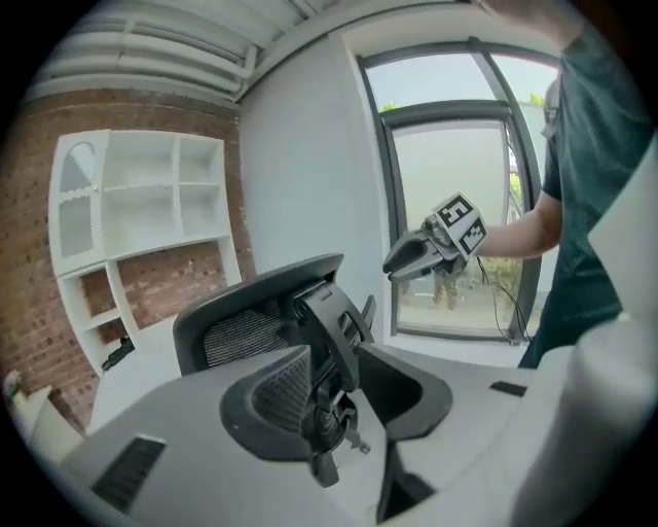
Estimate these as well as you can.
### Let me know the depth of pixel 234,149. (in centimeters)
Roughly 105.2 centimeters from the viewpoint.

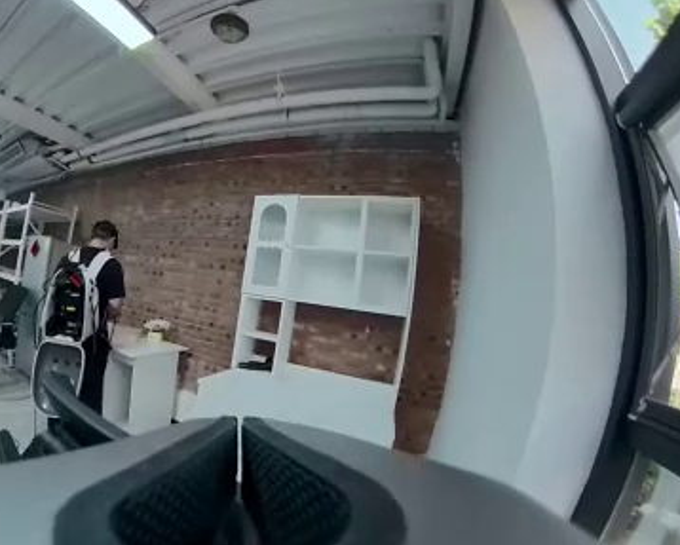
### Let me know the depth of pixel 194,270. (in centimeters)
Roughly 210.4 centimeters from the viewpoint.

